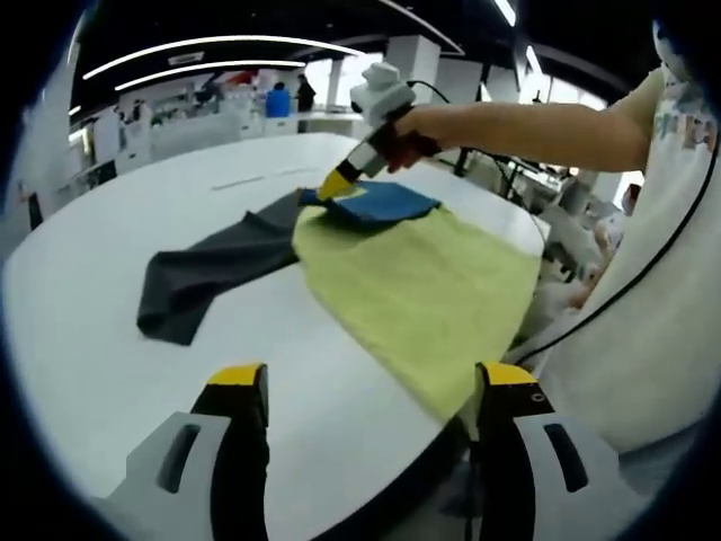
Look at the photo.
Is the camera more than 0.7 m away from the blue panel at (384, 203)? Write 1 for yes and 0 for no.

0

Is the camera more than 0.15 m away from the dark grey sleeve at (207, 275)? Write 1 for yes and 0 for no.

1

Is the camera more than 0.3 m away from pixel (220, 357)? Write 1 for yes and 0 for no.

0

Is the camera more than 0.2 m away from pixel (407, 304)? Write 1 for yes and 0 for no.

1

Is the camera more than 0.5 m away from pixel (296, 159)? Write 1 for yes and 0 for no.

1

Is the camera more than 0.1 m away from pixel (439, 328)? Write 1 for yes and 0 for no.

1

